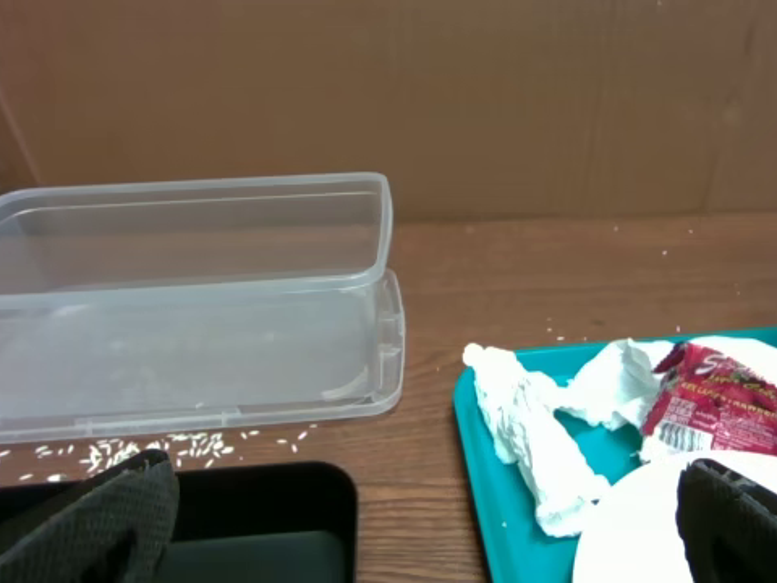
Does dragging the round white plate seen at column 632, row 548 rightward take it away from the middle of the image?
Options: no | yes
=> yes
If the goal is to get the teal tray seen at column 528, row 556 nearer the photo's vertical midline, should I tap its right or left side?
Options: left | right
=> right
